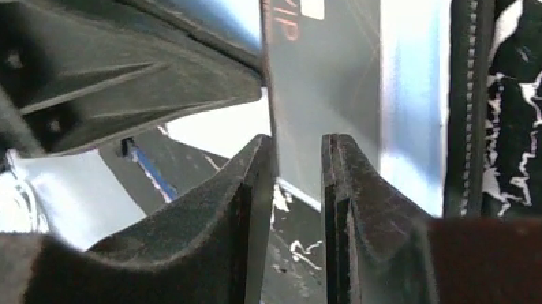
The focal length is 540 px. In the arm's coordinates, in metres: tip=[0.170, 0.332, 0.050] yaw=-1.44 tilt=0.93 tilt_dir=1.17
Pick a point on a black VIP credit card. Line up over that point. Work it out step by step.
Black VIP credit card: at (320, 10)
Where the gripper would land: (353, 116)
Offset right in the image ≈ -0.014 m
Offset up in the image ≈ 0.030 m
Image right, in the arm's axes = (cos(yaw), sin(yaw)) = (cos(-1.44), sin(-1.44)) = (0.130, -0.991)
Image up, in the arm's axes = (-sin(yaw), cos(yaw)) = (0.991, 0.130)
Move = offset right * image right + offset up * image up = -0.014 * (0.130, -0.991) + 0.030 * (0.991, 0.130) = (0.028, 0.018) m
New position = tip + move = (0.170, 0.332) + (0.028, 0.018) = (0.198, 0.350) m
Distance to move = sqrt(0.028^2 + 0.018^2) = 0.033 m
Already lined up (within 0.02 m)? 0.033 >= 0.02, so no
